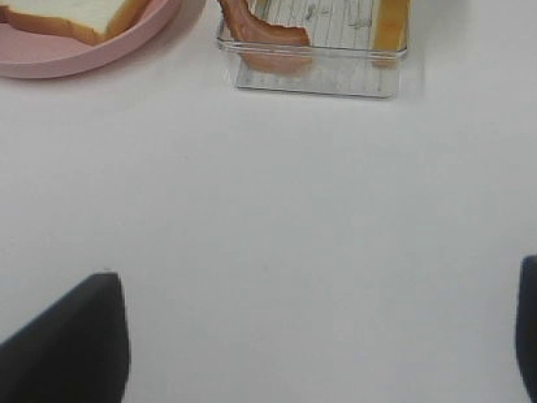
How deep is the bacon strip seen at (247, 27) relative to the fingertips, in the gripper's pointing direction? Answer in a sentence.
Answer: The forward distance from the fingertips along the gripper's pointing direction to the bacon strip seen at (247, 27) is 35.8 cm.
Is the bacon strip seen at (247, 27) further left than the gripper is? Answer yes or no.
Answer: Yes
